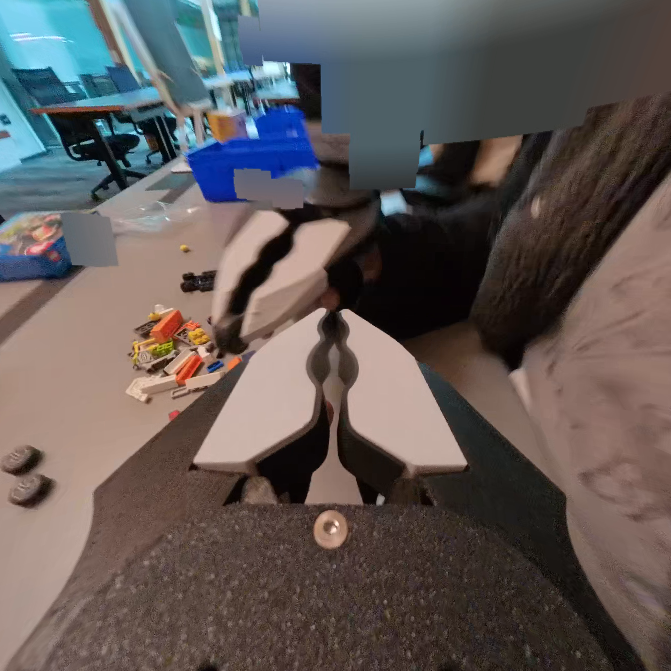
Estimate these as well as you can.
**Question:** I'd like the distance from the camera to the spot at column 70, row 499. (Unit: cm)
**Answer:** 21.0 cm

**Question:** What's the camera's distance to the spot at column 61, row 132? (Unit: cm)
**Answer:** 250.9 cm

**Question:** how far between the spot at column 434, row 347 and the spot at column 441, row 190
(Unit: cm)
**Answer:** 42.7 cm

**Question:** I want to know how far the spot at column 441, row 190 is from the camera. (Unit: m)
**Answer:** 0.576 m

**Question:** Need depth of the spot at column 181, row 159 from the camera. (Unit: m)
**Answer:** 1.034 m

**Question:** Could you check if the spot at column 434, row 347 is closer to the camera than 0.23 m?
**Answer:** No

